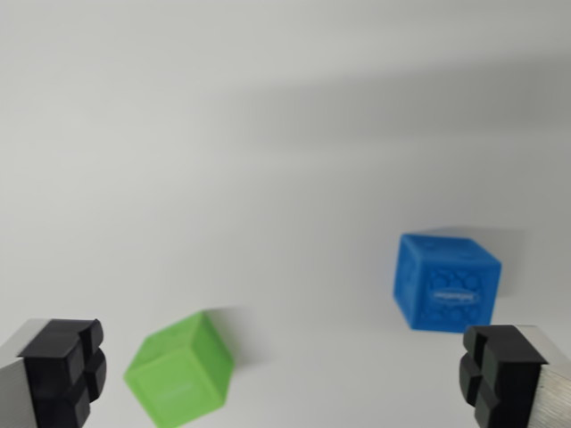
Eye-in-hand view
[request] Viewing this photo the right way up, on which side of the blue cube at pixel x=447, y=280 does the green cube at pixel x=179, y=372 appear: left or right?
[reply] Left
[request] To find the green cube at pixel x=179, y=372 in the image after spotting the blue cube at pixel x=447, y=280, should I look right or left?
[reply] Left
